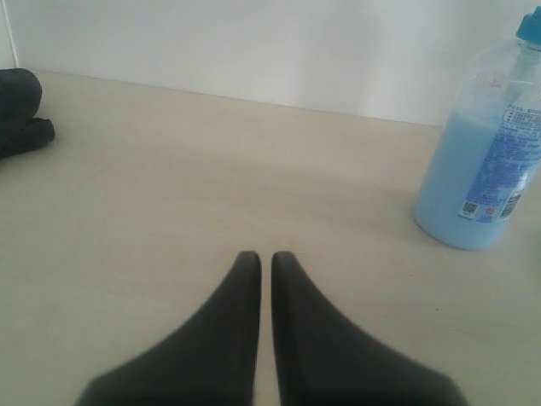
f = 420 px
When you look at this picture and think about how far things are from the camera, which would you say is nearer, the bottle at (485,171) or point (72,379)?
Point (72,379).
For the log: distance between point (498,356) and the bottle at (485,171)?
14.9 centimeters.
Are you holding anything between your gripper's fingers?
No, nothing.
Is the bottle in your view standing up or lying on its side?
Standing upright.
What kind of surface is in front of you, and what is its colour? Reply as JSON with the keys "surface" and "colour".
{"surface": "flat tabletop", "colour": "beige"}
